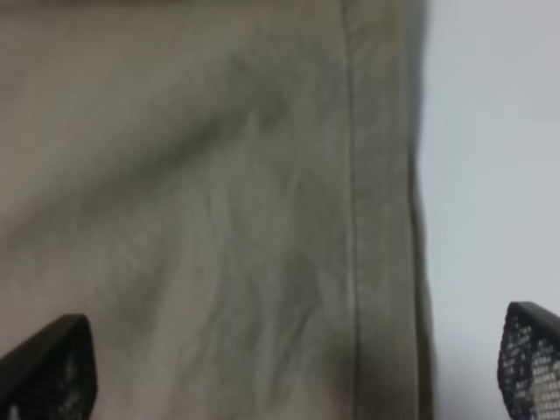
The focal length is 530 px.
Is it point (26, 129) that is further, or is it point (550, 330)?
point (26, 129)

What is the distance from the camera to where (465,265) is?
0.691 feet

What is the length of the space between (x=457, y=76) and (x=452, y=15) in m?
0.028

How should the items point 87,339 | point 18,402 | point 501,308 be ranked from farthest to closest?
point 501,308
point 87,339
point 18,402

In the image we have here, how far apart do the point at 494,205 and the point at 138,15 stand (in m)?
0.176

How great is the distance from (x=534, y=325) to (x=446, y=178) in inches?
4.58

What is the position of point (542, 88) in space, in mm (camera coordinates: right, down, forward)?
(107, -50, 214)

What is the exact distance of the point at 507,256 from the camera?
0.681 feet

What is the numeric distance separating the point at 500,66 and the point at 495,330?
0.106 meters

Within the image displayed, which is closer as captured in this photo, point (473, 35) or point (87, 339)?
point (87, 339)

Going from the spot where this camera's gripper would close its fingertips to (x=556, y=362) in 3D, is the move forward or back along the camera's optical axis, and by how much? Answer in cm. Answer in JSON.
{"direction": "back", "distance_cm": 2.1}

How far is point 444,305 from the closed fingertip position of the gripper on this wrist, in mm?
109

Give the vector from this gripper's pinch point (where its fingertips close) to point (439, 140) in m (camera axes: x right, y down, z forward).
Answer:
(0.062, -0.061, 0.097)

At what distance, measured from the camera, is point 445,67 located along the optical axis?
0.221 m

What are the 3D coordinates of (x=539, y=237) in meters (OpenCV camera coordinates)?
(0.101, 0.009, 0.205)

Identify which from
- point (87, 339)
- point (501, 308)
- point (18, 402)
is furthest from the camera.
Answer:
point (501, 308)

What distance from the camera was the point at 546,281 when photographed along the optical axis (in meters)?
0.203

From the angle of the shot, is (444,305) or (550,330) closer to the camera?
(550,330)

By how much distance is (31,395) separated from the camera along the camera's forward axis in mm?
91

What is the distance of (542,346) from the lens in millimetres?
103

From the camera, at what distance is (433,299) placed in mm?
211

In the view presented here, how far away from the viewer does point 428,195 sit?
21.6cm

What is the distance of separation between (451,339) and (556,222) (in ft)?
0.198

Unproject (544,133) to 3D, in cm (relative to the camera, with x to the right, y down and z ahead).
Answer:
(10.6, -3.2, 21.1)

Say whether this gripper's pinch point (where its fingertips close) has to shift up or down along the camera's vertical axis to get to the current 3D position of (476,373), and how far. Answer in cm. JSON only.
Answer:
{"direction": "down", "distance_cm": 3.0}

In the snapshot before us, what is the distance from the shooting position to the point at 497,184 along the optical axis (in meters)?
0.211
